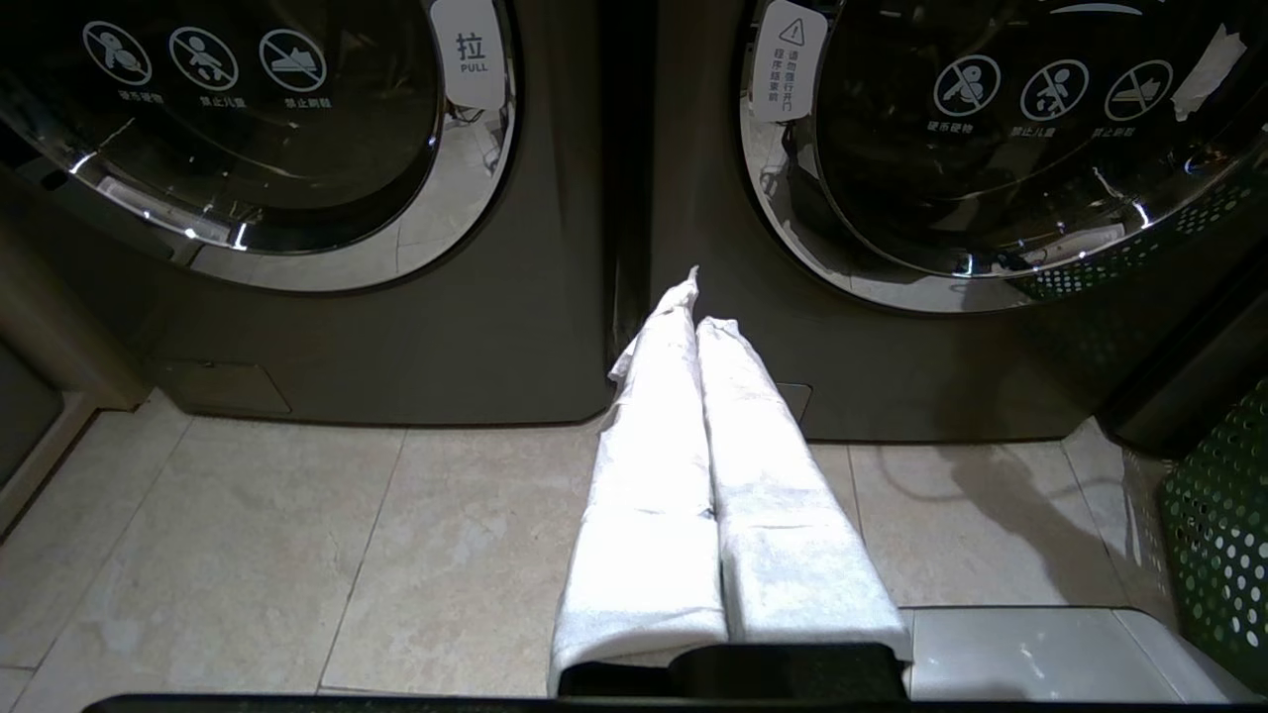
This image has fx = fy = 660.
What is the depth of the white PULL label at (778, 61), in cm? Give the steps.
Actual size ~ 5.4 cm
Edge pixels: (754, 56), (816, 69)
Size in the image = sqrt((816 - 754)**2 + (69 - 56)**2) = 63 px
Depth = focal length * actual size / size in the image = 660 * 5.4 / 63 = 56.6 cm
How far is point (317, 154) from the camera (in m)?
0.648
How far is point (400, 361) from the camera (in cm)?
87.4
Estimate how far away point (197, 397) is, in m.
0.951
